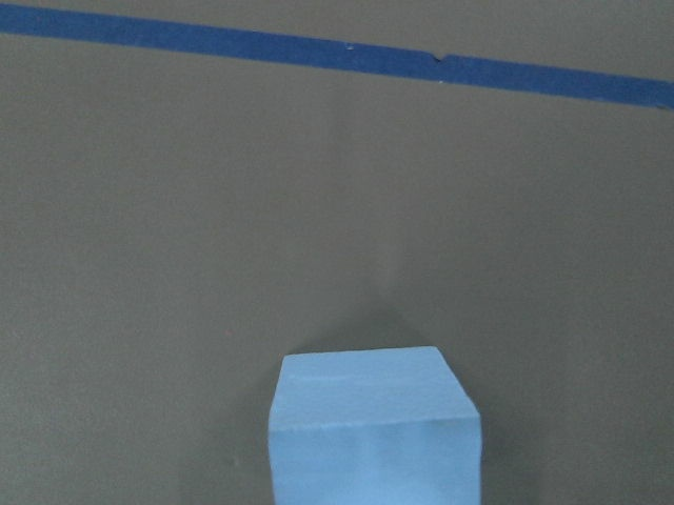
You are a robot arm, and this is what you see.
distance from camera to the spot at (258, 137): 0.180 m
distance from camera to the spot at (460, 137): 0.182 m
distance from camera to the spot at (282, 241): 0.186 m
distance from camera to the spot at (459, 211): 0.186 m
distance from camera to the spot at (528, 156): 0.184 m
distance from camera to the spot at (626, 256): 0.191 m
